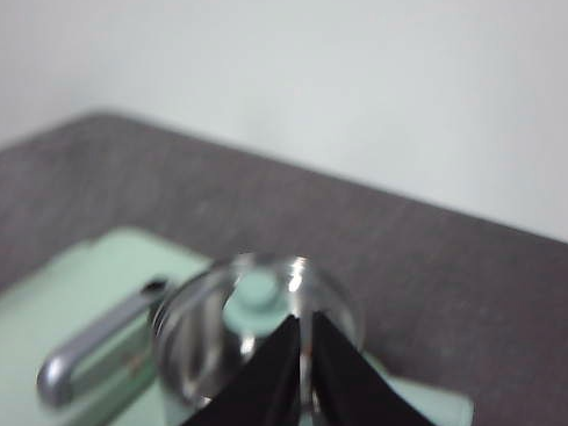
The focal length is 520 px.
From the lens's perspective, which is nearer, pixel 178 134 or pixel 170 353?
pixel 170 353

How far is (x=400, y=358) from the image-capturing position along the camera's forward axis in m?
0.555

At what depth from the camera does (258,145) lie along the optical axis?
94.9 cm

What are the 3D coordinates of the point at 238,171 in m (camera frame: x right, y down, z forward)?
(-0.077, -0.071, 0.893)

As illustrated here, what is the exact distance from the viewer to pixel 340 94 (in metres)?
0.813

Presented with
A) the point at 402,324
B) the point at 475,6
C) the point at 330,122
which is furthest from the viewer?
the point at 330,122

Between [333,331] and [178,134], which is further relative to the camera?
[178,134]

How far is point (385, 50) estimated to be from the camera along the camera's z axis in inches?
29.08

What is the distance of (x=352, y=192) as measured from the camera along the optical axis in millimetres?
837

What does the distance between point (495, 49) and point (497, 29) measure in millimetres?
24

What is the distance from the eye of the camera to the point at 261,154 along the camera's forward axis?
0.944 meters

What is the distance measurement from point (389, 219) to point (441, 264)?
0.114 metres

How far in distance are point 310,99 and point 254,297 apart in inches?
21.28

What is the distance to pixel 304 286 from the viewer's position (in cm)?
42.5

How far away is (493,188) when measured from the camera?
74.9 centimetres

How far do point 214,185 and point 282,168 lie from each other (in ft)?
0.408

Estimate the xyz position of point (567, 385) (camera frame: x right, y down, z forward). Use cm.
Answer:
(28.6, 17.5, 52.4)

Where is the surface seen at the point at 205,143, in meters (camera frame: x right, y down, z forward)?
(-0.148, -0.131, 0.983)

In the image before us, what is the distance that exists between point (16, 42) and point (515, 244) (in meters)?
1.068

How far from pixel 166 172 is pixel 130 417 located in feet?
1.692

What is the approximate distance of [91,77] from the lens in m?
1.065

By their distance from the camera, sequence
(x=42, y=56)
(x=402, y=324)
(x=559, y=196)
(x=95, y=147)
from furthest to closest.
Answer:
1. (x=42, y=56)
2. (x=95, y=147)
3. (x=559, y=196)
4. (x=402, y=324)

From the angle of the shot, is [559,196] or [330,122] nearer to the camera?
[559,196]
